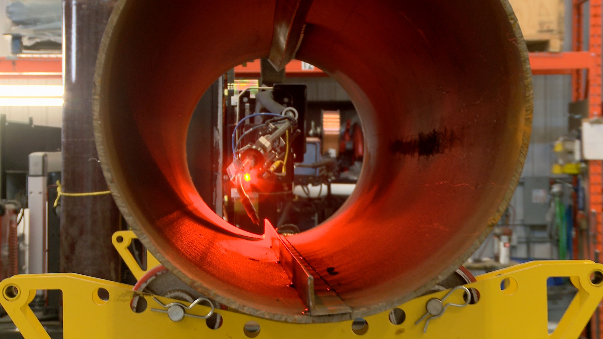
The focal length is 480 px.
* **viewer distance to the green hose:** 2.3 meters
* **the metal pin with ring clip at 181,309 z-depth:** 0.7 meters
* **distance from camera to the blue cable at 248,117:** 1.2 meters
